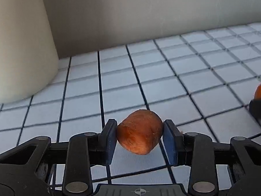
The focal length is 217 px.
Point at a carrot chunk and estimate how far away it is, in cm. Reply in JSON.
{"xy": [140, 135], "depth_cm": 13.1}
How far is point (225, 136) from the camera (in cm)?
17.5
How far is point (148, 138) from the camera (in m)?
0.132
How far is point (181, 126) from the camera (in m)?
0.193
